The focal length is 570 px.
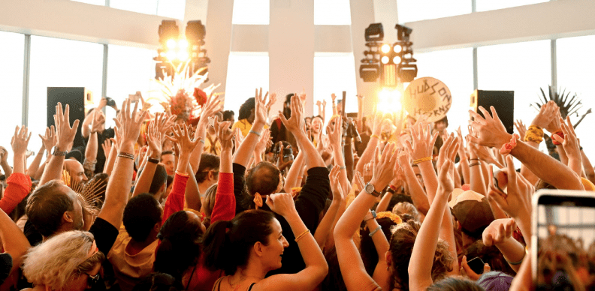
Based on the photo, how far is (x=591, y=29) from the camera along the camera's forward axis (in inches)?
404

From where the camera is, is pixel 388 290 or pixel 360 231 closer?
pixel 388 290

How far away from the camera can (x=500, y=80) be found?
11571mm

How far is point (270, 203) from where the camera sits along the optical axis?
2252mm

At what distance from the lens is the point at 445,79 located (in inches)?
477

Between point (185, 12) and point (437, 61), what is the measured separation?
5300 millimetres

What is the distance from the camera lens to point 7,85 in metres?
10.5

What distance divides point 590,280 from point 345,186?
226 cm

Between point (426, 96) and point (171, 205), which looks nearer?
point (171, 205)

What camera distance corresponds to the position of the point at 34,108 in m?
10.8

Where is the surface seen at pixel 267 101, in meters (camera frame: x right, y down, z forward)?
(-0.19, -0.28, 3.65)

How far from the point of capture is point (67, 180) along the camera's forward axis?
12.7 ft

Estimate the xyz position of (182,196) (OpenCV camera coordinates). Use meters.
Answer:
(-0.54, 0.24, 2.71)

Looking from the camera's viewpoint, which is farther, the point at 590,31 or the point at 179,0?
the point at 179,0

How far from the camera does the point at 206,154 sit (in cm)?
372

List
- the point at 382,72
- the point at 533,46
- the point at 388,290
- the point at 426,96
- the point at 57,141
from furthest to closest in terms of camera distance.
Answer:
the point at 533,46
the point at 382,72
the point at 426,96
the point at 57,141
the point at 388,290

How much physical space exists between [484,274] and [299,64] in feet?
30.5

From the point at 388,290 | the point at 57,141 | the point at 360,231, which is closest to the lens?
the point at 388,290

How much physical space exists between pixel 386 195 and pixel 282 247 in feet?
4.21

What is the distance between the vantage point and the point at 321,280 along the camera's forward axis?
199 cm

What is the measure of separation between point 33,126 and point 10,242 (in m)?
9.51

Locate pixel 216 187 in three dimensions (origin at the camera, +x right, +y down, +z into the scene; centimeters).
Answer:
(-39, 21, 278)

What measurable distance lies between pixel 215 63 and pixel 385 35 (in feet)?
11.1
